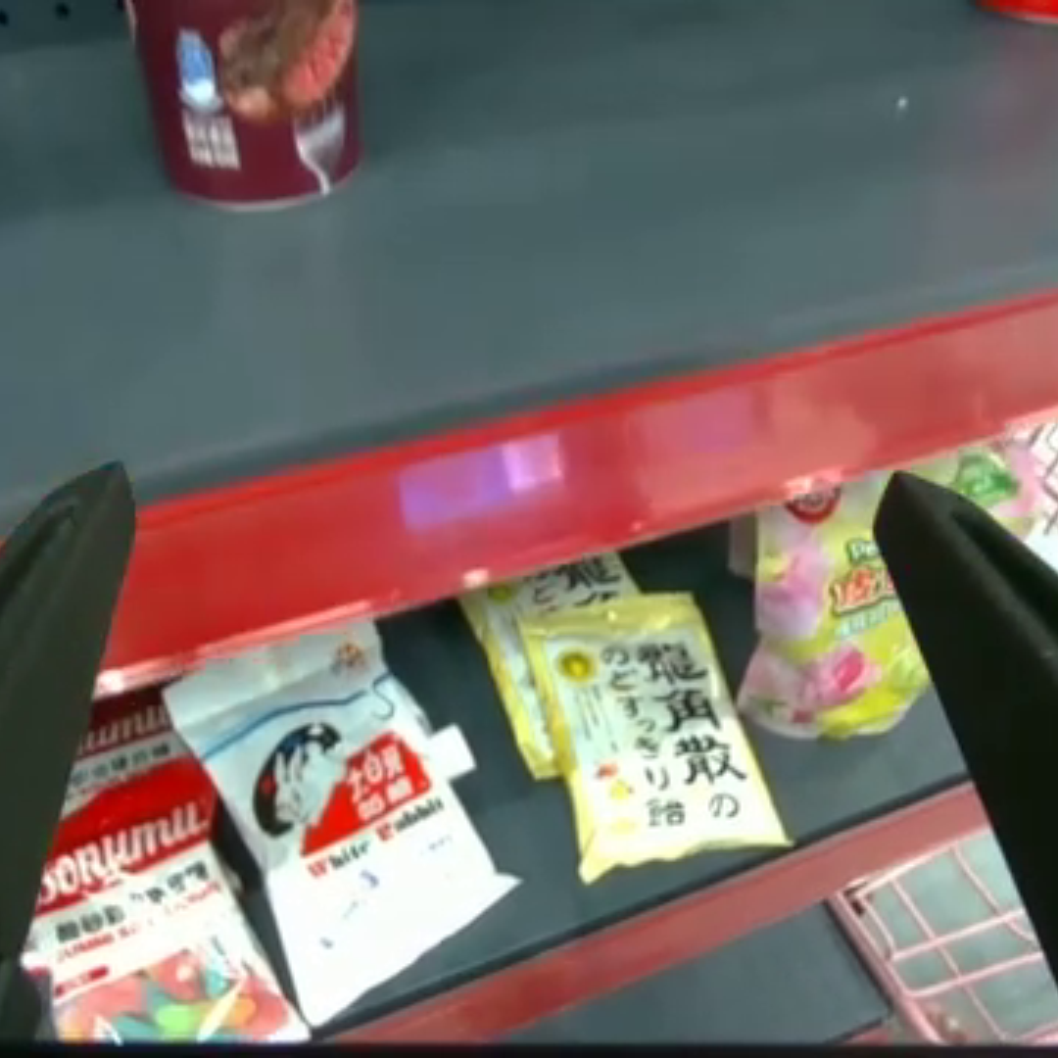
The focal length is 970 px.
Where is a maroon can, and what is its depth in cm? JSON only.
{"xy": [248, 60], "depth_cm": 26.8}
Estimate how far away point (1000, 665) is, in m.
0.099
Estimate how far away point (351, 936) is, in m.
0.534
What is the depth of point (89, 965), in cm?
51.3
